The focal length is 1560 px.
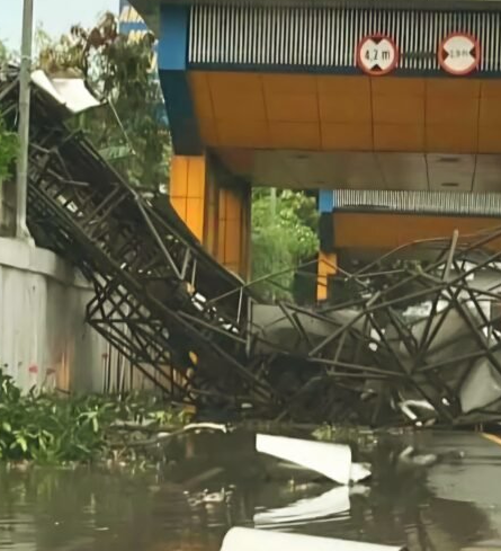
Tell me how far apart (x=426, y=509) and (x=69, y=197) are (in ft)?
42.4

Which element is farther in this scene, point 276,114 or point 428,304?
point 276,114

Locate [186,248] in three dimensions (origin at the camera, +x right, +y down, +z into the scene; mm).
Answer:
(-1008, -426, 24586)

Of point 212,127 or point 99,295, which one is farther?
point 212,127

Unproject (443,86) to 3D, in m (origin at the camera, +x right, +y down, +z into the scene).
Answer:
(4.06, -3.98, 32.63)

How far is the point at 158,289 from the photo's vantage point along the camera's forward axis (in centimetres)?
2433

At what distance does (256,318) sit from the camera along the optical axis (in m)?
24.5

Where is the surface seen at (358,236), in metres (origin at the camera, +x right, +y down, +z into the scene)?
(4.33, -1.58, 62.43)

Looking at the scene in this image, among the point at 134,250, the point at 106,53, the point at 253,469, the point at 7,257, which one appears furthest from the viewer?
the point at 106,53

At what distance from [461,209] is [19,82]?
32985 millimetres

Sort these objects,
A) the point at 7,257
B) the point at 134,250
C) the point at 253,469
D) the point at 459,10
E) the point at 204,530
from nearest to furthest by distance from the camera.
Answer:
1. the point at 204,530
2. the point at 253,469
3. the point at 7,257
4. the point at 134,250
5. the point at 459,10

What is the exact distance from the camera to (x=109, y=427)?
1841 cm

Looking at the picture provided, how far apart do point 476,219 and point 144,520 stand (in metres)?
44.6

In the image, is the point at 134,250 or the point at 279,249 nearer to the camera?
the point at 134,250

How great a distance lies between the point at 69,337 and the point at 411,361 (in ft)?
17.8

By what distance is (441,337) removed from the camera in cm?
2340

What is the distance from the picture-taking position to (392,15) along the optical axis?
31994mm

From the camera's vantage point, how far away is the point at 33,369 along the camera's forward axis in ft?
72.6

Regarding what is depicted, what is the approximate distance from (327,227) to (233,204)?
17443 millimetres

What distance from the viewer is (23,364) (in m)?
21.8

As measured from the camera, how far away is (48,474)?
14.5 m

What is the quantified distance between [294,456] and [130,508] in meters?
2.99

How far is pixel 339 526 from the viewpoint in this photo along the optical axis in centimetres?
1101
